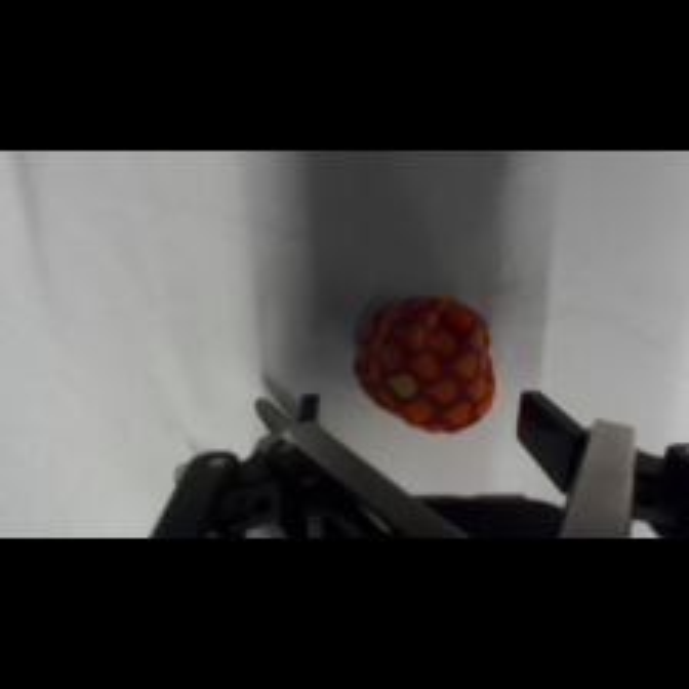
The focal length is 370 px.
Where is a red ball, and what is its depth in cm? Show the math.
Pixel: (426, 364)
Opposite edges: (355, 366), (490, 366)
Size in pixels = 490 - 355 = 135 px
Physical size ≈ 6.1 cm
Depth = focal length × physical size / size in pixels = 370 × 6.1 / 135 = 16.7 cm
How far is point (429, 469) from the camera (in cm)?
22.1
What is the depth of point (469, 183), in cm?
18.9
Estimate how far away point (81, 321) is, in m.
0.200
